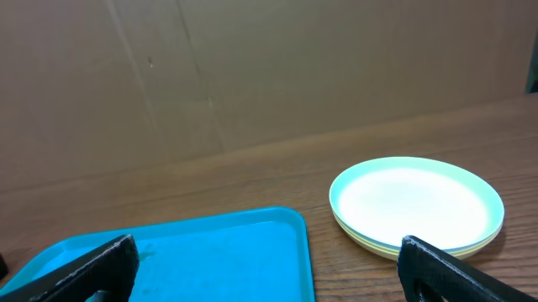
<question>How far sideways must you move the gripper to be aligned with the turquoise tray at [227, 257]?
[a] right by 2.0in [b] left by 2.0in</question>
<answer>b</answer>
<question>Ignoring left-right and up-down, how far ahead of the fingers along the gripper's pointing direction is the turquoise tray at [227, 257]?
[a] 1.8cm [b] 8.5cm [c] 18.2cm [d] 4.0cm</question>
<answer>c</answer>
